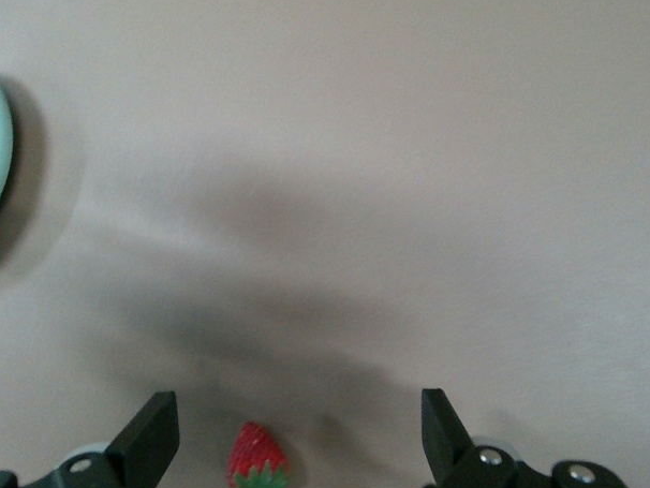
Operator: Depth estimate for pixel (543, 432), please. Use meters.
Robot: 0.185 meters.
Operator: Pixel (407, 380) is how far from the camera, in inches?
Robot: 8.1 inches.
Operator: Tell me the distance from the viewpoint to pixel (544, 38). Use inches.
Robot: 8.7 inches.
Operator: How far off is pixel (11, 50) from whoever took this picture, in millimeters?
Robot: 341 millimeters.
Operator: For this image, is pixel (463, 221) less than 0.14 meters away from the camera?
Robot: No.
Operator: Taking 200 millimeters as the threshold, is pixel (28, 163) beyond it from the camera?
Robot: Yes.
